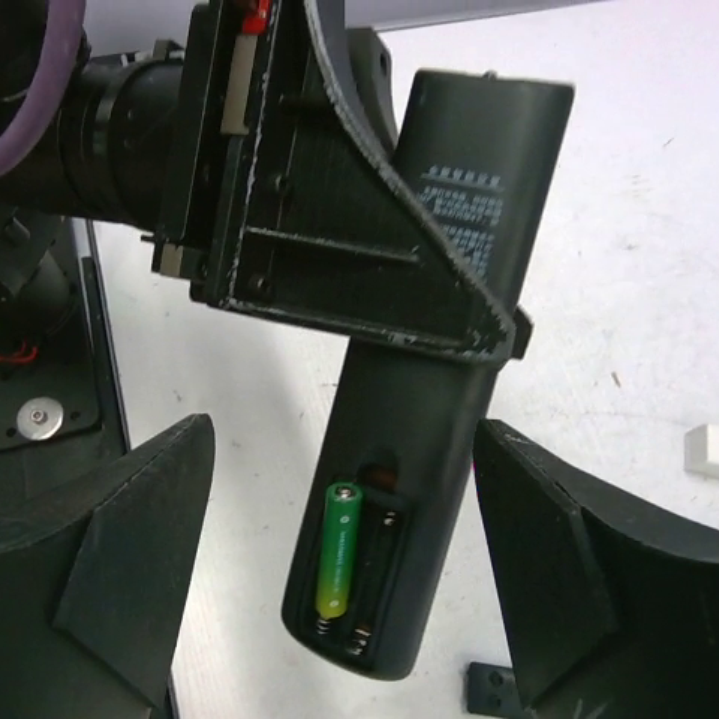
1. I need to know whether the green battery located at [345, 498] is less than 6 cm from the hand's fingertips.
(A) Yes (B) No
A
